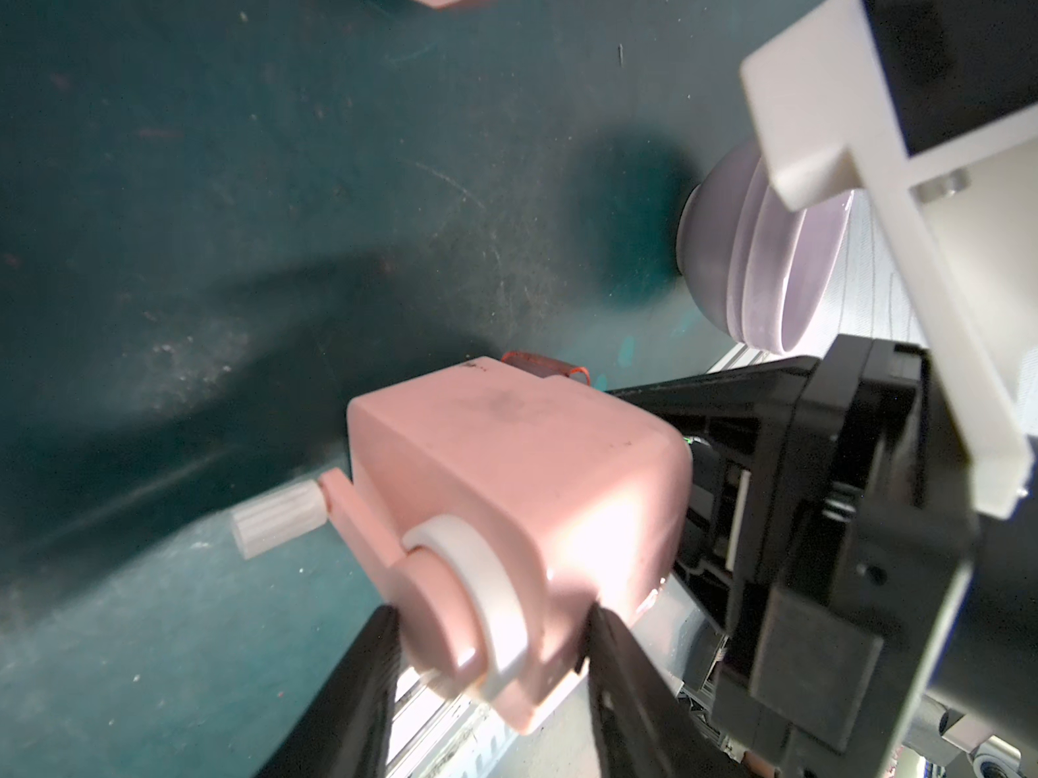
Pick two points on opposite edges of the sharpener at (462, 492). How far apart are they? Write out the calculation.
True size: about 8.7 cm
Opposite edges: (347, 409), (636, 618)
Size in the image = sqrt((636 - 347)^2 + (618 - 409)^2) = 357 px
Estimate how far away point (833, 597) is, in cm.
8.1
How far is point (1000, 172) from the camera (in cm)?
6.9
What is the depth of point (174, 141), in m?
0.08
